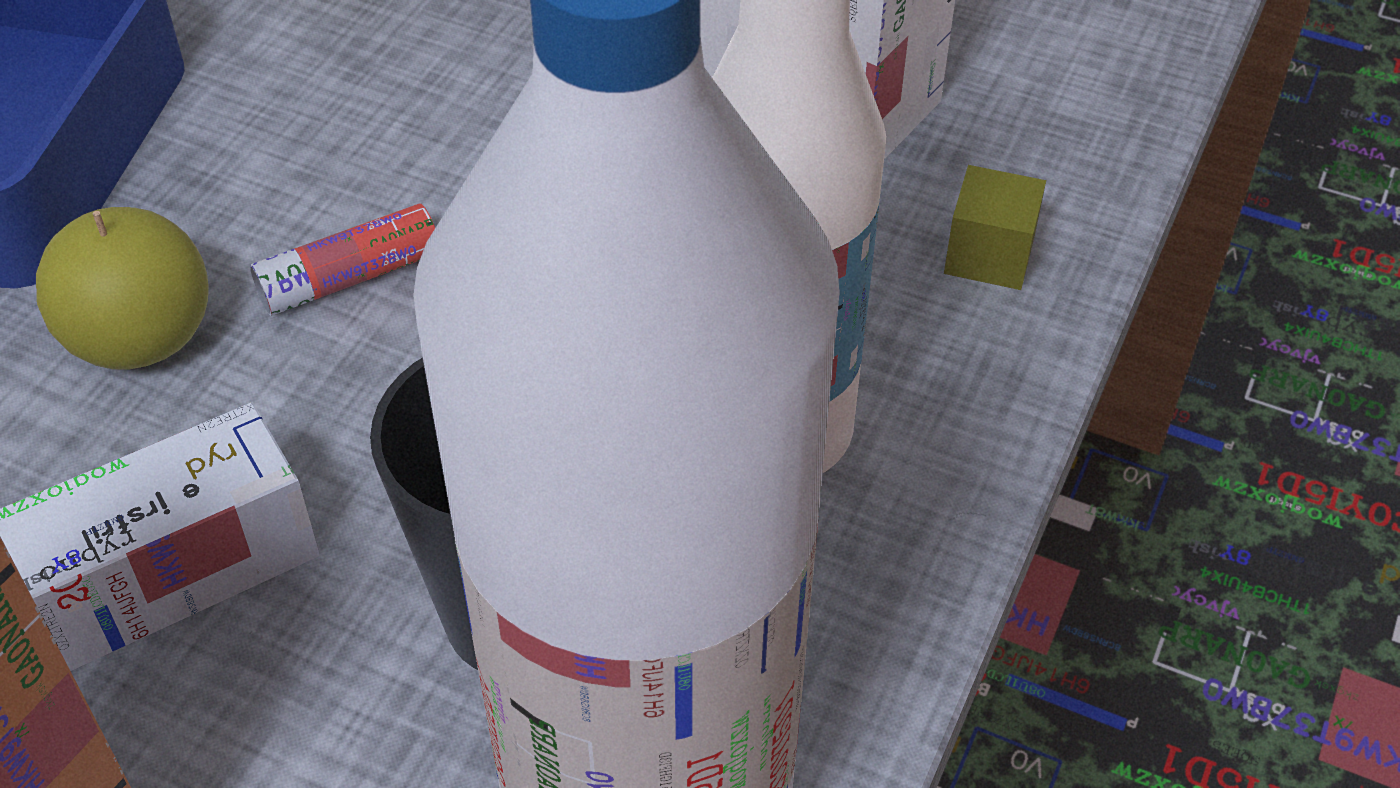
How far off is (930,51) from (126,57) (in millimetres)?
327

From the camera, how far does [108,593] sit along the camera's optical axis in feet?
1.814

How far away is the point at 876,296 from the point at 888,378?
0.138 feet

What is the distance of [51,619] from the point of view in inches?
21.52

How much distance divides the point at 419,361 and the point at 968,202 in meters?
0.244

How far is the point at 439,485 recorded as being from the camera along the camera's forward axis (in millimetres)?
555

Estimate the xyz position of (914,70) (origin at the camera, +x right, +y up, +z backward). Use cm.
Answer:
(8.7, 13.1, -71.0)

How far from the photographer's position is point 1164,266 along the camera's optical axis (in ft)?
4.572

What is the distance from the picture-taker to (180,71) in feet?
2.488

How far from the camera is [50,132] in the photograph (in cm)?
66.4

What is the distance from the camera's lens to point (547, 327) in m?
0.327

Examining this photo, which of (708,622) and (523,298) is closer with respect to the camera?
(523,298)

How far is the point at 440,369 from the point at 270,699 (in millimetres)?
255

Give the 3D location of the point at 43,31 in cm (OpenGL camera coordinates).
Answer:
(-29.2, 16.1, -77.6)

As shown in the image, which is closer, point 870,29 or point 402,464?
point 402,464

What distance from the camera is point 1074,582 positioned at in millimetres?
1464

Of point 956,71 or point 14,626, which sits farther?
point 956,71
